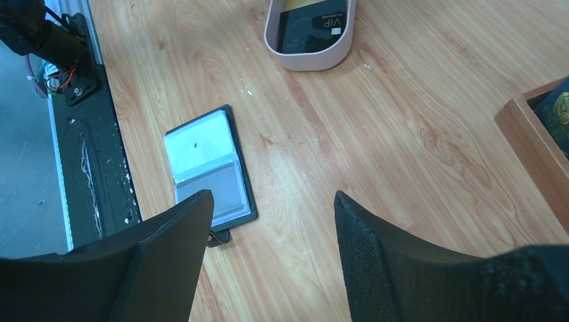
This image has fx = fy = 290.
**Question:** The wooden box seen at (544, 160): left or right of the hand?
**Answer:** right

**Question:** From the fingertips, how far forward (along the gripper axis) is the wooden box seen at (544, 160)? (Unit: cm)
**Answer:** 6.8

